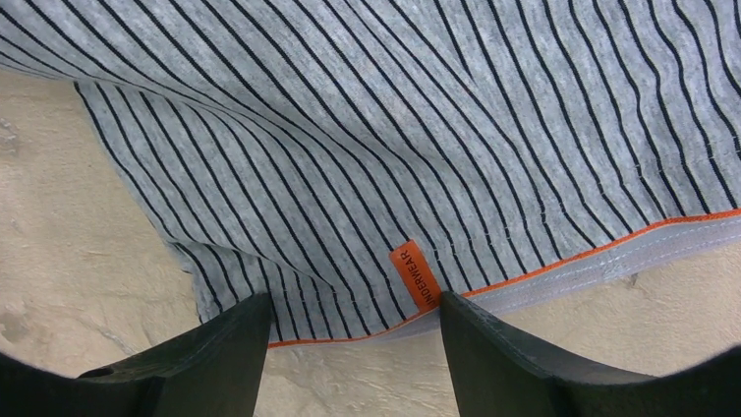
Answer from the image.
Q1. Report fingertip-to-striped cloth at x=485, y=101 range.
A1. Around 7.5 centimetres, I'd say.

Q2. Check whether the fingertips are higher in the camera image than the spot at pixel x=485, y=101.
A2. No.

